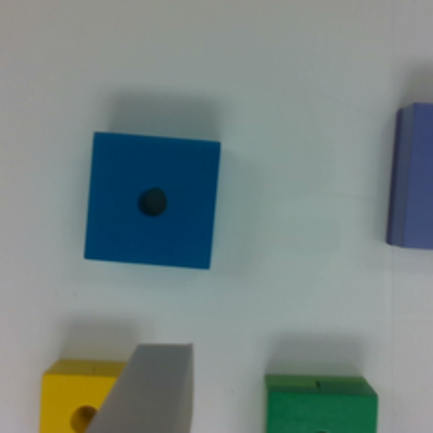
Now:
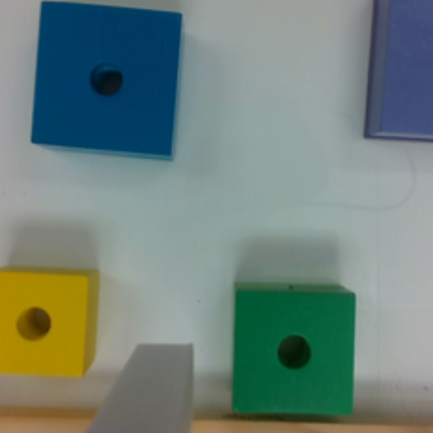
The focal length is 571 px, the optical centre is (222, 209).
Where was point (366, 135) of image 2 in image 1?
[388, 242]
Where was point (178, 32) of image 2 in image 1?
[217, 159]
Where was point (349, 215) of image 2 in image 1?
[371, 314]
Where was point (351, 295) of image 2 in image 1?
[374, 396]
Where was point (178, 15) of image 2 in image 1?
[217, 144]
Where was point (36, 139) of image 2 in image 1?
[89, 255]
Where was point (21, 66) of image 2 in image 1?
[71, 177]
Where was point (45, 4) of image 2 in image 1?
[98, 135]
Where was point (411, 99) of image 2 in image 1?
[430, 219]
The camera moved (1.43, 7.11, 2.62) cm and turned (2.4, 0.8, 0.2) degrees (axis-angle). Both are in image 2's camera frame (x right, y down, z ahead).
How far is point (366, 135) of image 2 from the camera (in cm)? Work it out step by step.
Same point in image 1: (388, 242)
Lens distortion: small
Without the rotation = (388, 242) rotated by (-2.4, -0.8, -0.2) degrees = (380, 265)
Parallax in y = 265 - 135 = 130 px
Pixels from centre = 265 - 209 = 56 px
Depth = (focal length * move down - pixels from centre * move ahead) / parallax = (571 * 7.11 - 56 * 2.62) / 130 = (4059.81 - 146.72) / 130 = 3913.09 / 130 = 30.1 cm
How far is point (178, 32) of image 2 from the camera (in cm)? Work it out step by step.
Same point in image 1: (217, 159)
Lens distortion: small
Without the rotation = (217, 159) rotated by (-2.4, -0.8, -0.2) degrees = (209, 183)
Parallax in y = 183 - 32 = 151 px
Pixels from centre = 183 - 209 = -26 px
Depth = (focal length * move down - pixels from centre * move ahead) / parallax = (571 * 7.11 - (-26) * 2.62) / 151 = (4059.81 - (-68.12)) / 151 = 4127.93 / 151 = 27.3 cm
